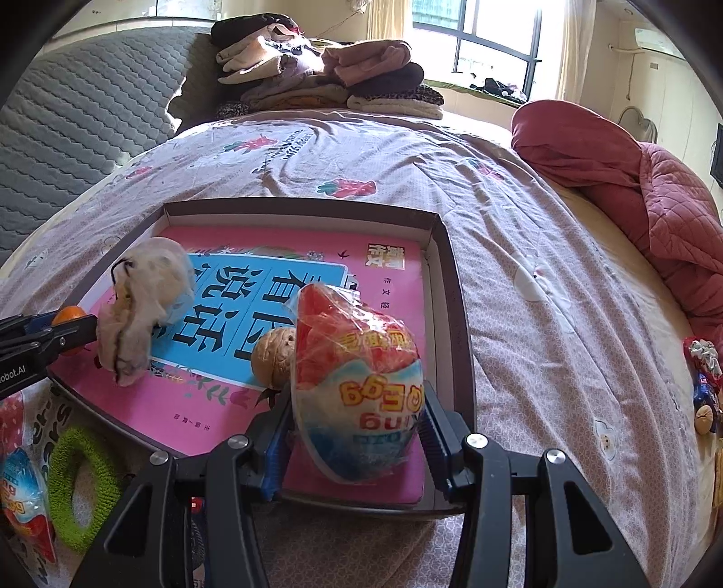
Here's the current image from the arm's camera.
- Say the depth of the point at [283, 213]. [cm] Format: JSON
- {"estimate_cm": 24.4}
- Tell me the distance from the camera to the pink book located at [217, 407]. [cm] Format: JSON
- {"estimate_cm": 12.8}
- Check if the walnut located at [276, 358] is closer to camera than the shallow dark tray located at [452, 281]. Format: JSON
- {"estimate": true}
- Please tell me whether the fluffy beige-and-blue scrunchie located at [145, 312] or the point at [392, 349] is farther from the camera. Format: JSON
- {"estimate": "fluffy beige-and-blue scrunchie located at [145, 312]"}
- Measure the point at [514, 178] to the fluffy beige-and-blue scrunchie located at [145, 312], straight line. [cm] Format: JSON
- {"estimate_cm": 55.9}
